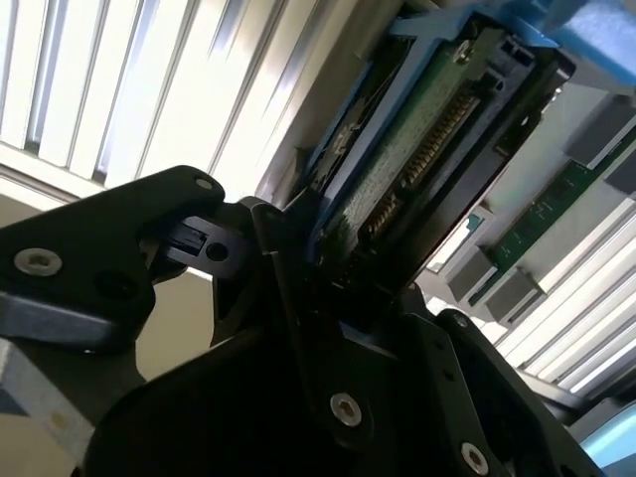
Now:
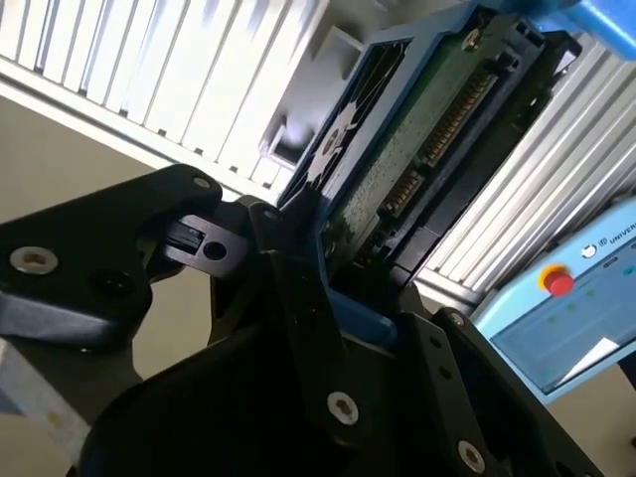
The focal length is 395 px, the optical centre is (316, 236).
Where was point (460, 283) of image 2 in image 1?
[555, 384]
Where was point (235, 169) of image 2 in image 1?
hidden
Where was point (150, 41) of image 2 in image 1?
[57, 29]
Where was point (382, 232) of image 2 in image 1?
moved
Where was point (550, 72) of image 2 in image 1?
moved
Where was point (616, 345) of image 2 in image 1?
out of view
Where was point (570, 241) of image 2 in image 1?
out of view
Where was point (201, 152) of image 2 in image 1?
hidden
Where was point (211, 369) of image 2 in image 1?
on the gripper
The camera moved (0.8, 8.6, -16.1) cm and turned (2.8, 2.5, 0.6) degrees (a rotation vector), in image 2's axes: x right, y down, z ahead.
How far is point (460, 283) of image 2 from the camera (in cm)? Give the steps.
Same point in image 1: (555, 384)
Lens distortion: small
Without the rotation = (555, 384) rotated by (-2.8, -2.5, -0.6) degrees = (538, 400)
Parallax in y = 400 - 283 = 117 px
Pixels from centre = 400 - 236 = 164 px
Depth = (focal length × move down - pixels from centre × move ahead) / parallax = (395 × 8.6 - 164 × (-16.1)) / 117 = (3397 - (-2640.4)) / 117 = 6037.4 / 117 = 51.6 cm
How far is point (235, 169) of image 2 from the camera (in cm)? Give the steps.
Same point in image 1: hidden, so can't triangulate
Estimated depth ≈ 43.1 cm
